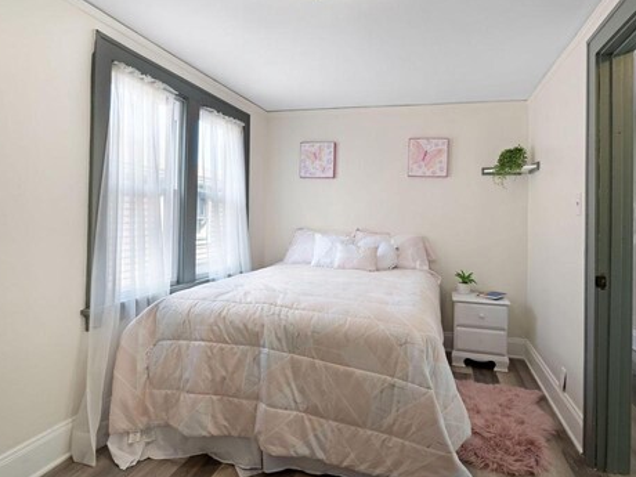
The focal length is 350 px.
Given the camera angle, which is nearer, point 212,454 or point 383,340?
point 383,340

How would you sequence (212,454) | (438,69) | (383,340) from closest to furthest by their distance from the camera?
(383,340)
(212,454)
(438,69)

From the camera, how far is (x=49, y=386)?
1.87m

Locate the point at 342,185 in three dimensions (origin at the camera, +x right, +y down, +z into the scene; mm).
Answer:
(269, -569, 3763)

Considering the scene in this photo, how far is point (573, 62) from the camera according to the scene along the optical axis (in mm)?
2104

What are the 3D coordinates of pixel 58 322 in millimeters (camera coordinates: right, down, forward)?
(-1320, 426, 1903)

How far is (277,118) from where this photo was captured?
3.97 metres

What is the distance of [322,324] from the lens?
1701 mm

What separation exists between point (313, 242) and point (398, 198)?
3.24ft

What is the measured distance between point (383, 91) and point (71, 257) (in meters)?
2.69

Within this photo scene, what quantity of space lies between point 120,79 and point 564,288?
305 cm

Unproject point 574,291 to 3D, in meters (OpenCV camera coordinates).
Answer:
(1.52, 0.31, 2.05)

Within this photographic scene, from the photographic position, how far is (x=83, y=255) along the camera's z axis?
6.58ft

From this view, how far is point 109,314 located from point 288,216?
2.19m

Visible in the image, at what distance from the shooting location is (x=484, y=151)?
3.34 meters

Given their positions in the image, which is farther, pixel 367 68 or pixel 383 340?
pixel 367 68

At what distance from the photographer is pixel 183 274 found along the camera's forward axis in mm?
2799

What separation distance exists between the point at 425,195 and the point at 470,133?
2.44 ft

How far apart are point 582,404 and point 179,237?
280 centimetres

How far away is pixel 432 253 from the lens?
346 cm

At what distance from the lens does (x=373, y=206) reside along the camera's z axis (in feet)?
12.0

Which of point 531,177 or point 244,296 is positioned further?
point 531,177

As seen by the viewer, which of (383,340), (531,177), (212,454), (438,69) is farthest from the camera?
(531,177)
